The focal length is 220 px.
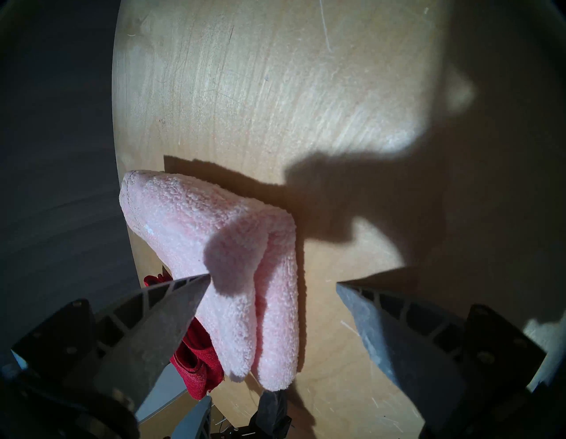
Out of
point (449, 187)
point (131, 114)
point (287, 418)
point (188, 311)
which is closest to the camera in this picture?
point (449, 187)

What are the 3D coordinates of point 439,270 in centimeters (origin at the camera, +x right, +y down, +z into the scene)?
(6.3, 2.1, 7.8)

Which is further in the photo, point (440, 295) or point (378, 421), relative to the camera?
point (378, 421)

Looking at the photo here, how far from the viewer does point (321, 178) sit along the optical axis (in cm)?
9.9

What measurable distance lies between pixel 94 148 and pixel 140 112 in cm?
81.4

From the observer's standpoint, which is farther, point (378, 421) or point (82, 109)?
point (82, 109)

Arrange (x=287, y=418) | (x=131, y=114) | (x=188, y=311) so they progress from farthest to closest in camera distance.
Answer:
(x=131, y=114) > (x=287, y=418) > (x=188, y=311)

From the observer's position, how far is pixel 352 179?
0.090 metres

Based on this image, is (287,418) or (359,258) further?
(287,418)

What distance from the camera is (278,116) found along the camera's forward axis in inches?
4.01

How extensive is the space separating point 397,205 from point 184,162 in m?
0.165

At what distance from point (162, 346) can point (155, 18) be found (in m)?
0.236

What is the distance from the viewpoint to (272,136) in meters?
0.108

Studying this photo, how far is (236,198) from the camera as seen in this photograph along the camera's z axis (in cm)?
11.8

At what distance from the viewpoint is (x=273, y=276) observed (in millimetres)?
120

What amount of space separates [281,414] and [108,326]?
9.09 inches

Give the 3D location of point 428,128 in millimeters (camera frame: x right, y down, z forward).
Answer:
(50, -30, 65)

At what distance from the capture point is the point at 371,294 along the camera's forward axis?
0.294 ft

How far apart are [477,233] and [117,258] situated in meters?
1.563

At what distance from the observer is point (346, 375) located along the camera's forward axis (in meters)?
0.136

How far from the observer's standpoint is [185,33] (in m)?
0.124

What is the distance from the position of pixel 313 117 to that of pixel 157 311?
0.096 meters

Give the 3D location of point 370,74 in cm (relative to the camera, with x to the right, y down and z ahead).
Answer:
(3.3, -5.1, 7.0)
